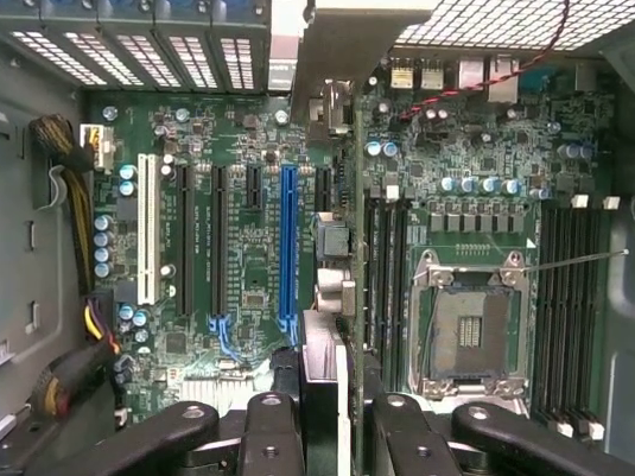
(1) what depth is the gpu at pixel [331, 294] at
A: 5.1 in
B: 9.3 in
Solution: A
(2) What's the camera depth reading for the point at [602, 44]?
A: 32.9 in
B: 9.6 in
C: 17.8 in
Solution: B
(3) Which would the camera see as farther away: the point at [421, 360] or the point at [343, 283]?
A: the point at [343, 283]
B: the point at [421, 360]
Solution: B
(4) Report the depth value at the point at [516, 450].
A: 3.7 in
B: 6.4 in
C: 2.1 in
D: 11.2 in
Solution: A
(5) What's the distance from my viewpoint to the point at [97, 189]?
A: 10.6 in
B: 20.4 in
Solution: A
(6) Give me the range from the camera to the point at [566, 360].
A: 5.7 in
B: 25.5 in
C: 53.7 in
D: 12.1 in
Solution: D
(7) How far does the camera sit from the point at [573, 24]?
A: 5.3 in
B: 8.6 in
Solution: B
